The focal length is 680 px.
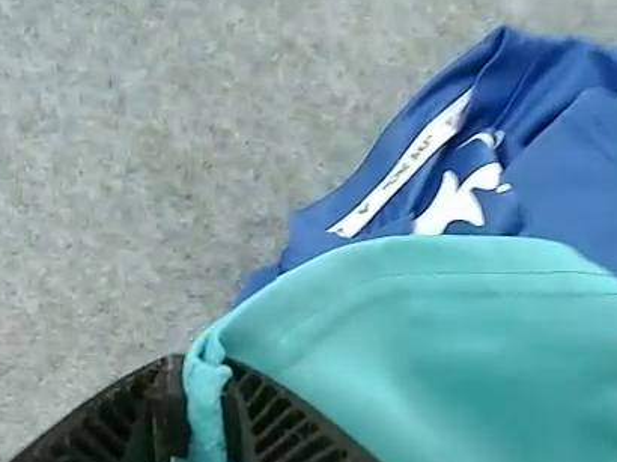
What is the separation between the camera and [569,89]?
268mm

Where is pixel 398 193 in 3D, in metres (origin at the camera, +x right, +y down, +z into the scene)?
(0.034, -0.014, 0.268)

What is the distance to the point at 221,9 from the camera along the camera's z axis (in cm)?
29.8

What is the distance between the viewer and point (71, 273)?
0.284m

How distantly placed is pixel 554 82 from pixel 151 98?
0.524 feet

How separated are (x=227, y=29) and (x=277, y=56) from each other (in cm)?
2.5

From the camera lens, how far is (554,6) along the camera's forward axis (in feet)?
0.999

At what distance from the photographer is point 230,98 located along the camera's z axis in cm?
29.4

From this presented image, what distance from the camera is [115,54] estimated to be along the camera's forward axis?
29.4 cm

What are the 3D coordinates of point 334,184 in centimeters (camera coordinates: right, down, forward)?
(1.1, -2.0, 29.4)

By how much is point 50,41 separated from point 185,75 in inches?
2.44

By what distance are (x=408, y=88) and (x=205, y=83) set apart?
86 millimetres

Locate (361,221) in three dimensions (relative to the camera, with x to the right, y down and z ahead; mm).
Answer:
(20, -3, 269)

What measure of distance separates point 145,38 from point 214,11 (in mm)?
32

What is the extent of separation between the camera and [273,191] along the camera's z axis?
29.2 cm

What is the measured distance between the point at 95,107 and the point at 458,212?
157 mm

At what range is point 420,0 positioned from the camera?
0.302m

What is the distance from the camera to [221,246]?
0.289 meters
